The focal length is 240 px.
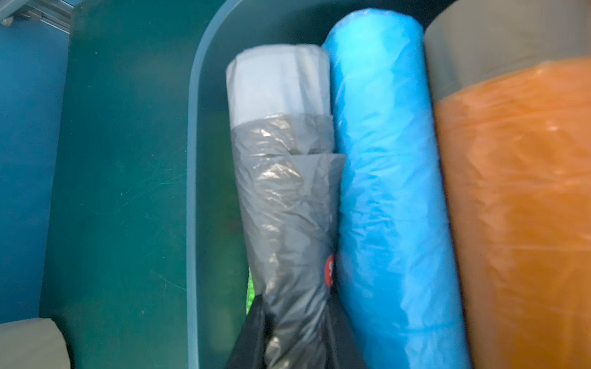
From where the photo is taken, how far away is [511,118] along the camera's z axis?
2.70 inches

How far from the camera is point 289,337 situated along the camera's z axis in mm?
72

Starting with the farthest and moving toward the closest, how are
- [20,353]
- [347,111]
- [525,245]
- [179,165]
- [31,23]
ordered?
[31,23]
[20,353]
[179,165]
[347,111]
[525,245]

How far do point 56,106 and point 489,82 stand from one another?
21.11 inches

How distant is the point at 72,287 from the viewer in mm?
304

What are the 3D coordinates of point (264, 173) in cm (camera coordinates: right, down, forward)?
(-1.0, -0.4, 7.8)

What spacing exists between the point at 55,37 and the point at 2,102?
4.79 inches

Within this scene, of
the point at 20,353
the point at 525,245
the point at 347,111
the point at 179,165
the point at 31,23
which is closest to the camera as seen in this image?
the point at 525,245

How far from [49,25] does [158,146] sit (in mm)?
324

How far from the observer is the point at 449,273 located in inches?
3.00

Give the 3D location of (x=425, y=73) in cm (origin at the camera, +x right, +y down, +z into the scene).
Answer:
(4.6, -3.7, 8.7)

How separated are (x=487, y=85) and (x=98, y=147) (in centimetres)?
38.6

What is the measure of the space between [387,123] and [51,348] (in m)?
0.446

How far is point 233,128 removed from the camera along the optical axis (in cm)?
8.8

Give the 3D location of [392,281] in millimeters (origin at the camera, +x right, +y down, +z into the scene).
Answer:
(28, 27, 74)

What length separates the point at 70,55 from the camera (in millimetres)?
347

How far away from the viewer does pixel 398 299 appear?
0.237ft

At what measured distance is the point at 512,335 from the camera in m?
0.067

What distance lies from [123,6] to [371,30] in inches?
14.37

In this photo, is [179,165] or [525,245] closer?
[525,245]

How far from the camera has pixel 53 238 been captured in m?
0.335

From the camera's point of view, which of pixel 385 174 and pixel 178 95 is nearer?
pixel 385 174
